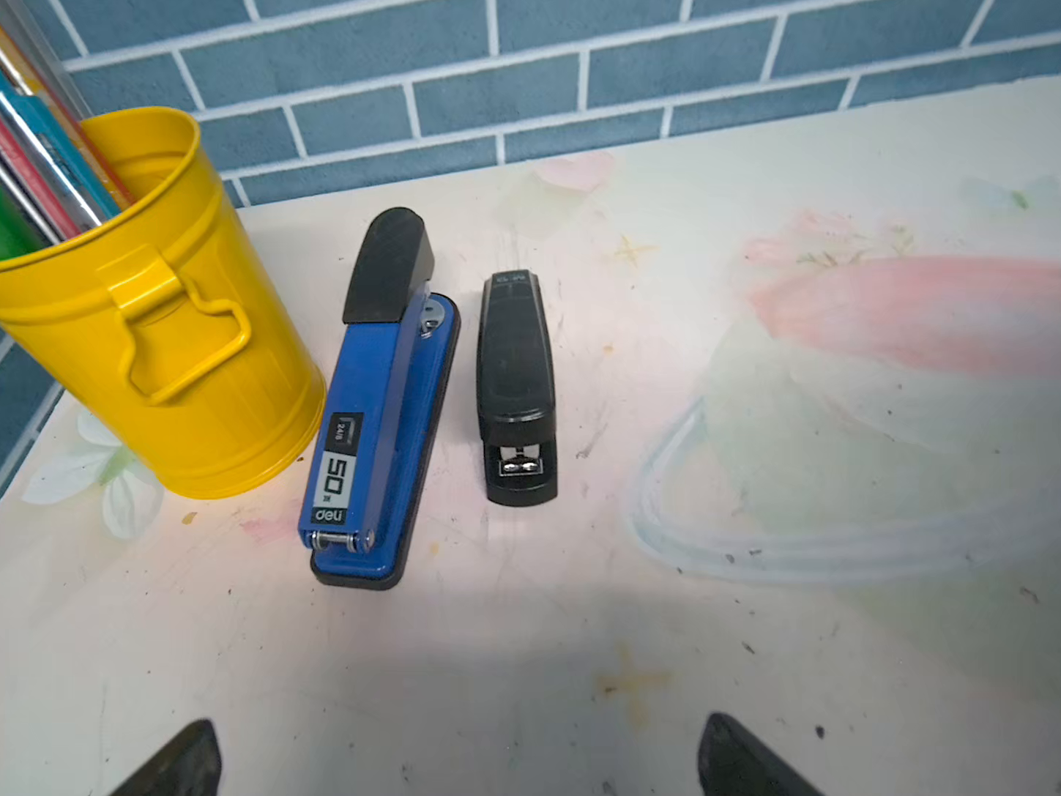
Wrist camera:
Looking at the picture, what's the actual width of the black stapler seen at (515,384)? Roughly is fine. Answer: Around 3 centimeters.
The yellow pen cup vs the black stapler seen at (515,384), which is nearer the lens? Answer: The yellow pen cup.
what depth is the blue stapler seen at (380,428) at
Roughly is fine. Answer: Around 18 centimeters.
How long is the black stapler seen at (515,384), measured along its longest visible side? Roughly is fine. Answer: Around 11 centimeters.
